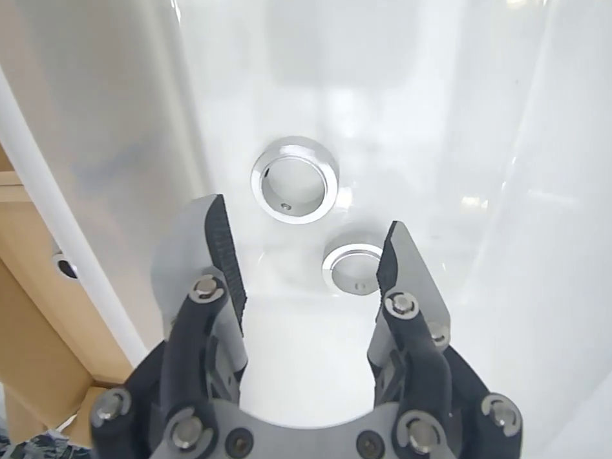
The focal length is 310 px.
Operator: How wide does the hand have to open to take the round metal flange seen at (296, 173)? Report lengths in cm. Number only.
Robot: 5.0
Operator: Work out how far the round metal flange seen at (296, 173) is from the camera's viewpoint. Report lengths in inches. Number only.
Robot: 7.2
